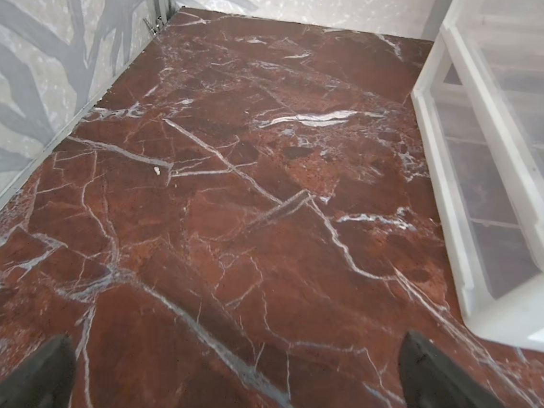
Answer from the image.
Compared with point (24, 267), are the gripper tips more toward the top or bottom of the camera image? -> bottom
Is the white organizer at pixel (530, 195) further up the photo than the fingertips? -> yes
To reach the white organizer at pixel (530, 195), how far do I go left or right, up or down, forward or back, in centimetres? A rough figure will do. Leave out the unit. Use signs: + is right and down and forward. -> (14, 0, 7)
